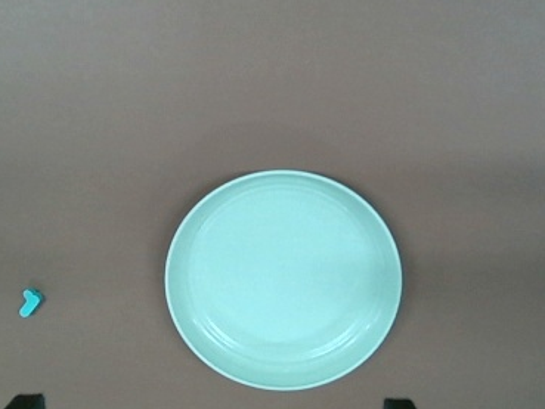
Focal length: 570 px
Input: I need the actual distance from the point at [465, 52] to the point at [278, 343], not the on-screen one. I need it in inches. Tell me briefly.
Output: Straight line: 11.5 in.
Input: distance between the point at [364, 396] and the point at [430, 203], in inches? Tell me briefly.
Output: About 7.5 in, straight-line.
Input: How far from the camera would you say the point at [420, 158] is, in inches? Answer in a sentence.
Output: Its depth is about 18.8 in.
